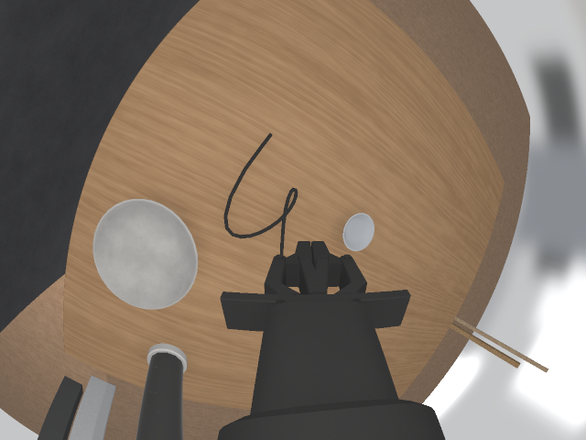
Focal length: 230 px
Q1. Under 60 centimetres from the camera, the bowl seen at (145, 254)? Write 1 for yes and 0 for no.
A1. 1

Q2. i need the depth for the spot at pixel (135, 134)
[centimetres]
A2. 30.0 centimetres from the camera.

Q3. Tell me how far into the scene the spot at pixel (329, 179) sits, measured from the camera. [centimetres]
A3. I'd say 43.2 centimetres.

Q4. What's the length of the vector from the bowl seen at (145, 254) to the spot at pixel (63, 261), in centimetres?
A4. Approximately 56.8 centimetres.

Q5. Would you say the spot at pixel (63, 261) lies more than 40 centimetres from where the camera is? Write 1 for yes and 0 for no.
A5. 1

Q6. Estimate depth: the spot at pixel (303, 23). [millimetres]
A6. The camera is 350 millimetres from the spot at pixel (303, 23).

